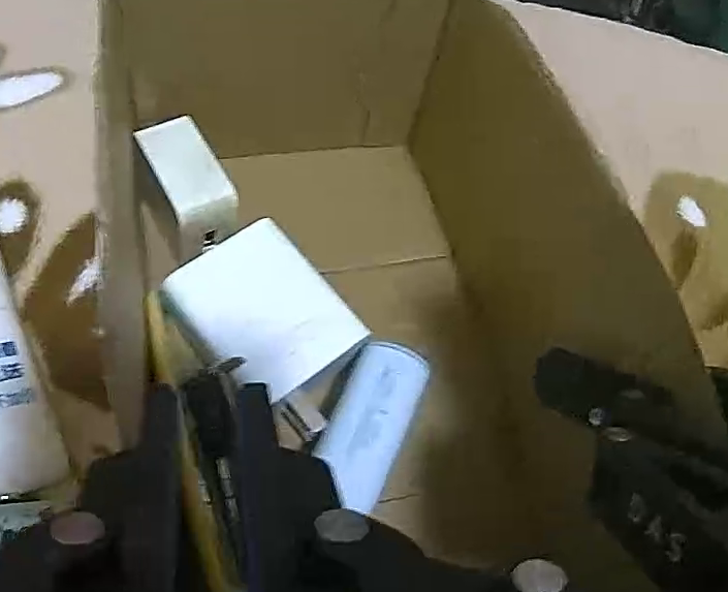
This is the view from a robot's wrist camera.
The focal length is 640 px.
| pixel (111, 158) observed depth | 16.1 cm |
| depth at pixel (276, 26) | 23.5 cm |
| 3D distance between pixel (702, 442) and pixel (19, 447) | 21.2 cm |
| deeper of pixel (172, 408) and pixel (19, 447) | pixel (19, 447) |
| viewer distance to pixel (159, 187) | 22.9 cm |
